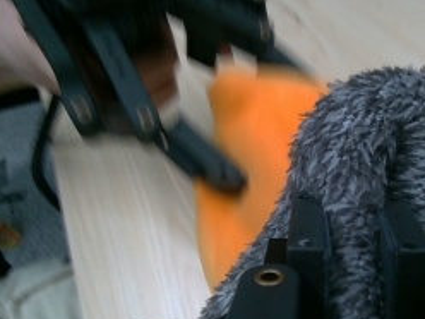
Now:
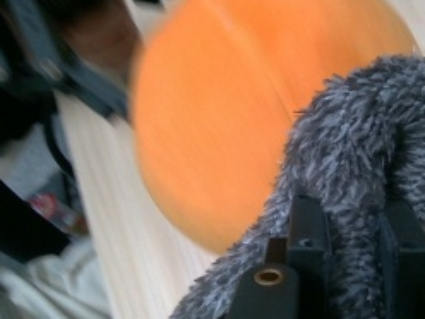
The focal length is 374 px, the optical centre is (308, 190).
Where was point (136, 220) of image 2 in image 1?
[120, 270]
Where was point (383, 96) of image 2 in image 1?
moved
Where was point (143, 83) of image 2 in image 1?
moved
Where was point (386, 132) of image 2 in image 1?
moved
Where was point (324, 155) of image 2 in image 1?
moved
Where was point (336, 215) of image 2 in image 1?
moved
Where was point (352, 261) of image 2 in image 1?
moved
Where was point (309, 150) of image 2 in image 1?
moved
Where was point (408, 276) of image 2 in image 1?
on the gripper
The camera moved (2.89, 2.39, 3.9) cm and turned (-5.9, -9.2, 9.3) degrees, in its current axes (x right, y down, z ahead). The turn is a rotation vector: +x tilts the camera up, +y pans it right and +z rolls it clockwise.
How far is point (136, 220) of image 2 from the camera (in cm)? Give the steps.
Match in image 1: (120, 270)
Lens distortion: small
Without the rotation = (120, 270) rotated by (5.9, 9.2, -9.3) degrees = (204, 249)
Disparity in x = 204 − 136 = 68 px
Pixels from centre = 204 − 308 = -104 px
Depth = (focal length × move right − pixels from centre × move ahead) / disparity = (374 × 2.89 − (-104) × 3.9) / 68 = (1080.86 − (-405.6)) / 68 = 1486.46 / 68 = 21.9 cm
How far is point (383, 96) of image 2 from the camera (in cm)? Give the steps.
Match in image 1: it moved, so can't triangulate
Depth by eye ≈ 9.9 cm
